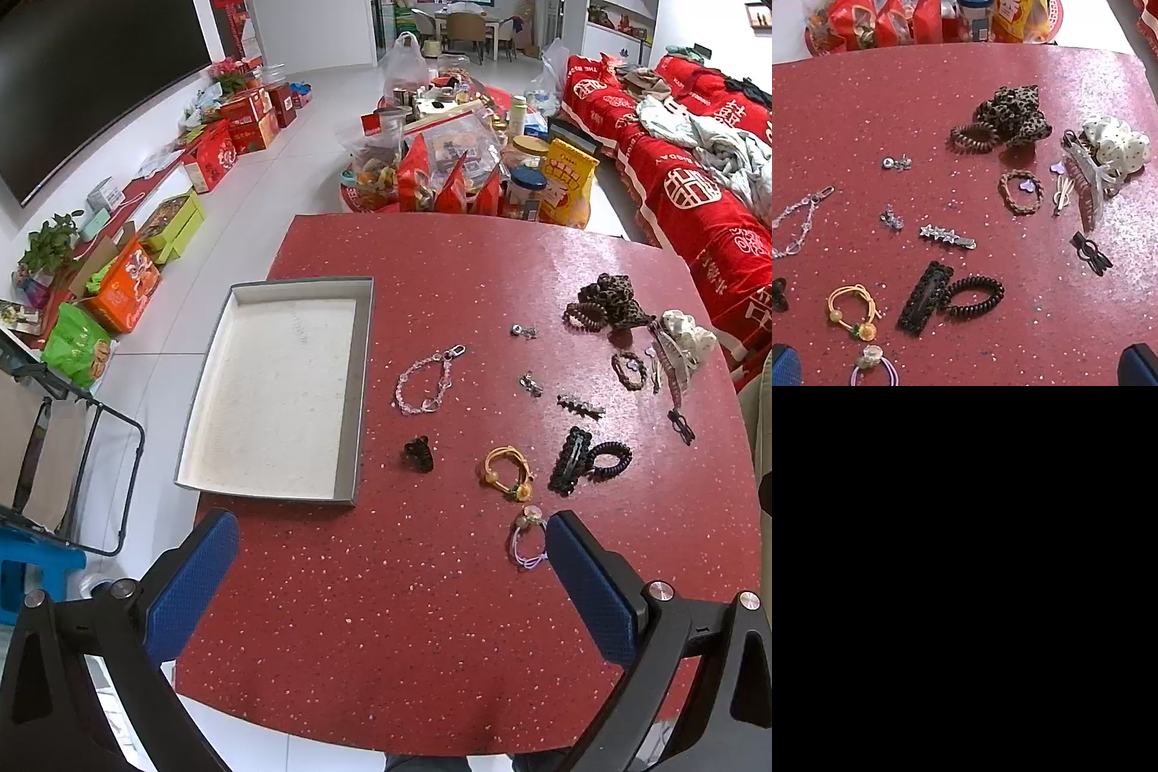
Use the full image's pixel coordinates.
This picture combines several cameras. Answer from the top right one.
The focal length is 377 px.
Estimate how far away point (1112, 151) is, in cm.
43.0
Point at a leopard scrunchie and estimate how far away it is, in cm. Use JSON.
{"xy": [1013, 115], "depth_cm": 44.2}
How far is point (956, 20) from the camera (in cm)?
83.4
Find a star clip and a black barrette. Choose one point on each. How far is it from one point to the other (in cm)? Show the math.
Star clip: pixel (946, 237), depth ~ 40.9 cm
Black barrette: pixel (925, 295), depth ~ 38.5 cm
Offset across the image ~ 6.4 cm
Depth offset = 40.9 - 38.5 = 2.4 cm
Total distance = sqrt(offset across the image**2 + depth offset**2) = sqrt(6.4**2 + 2.4**2) = 6.8 cm
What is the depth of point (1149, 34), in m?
1.276
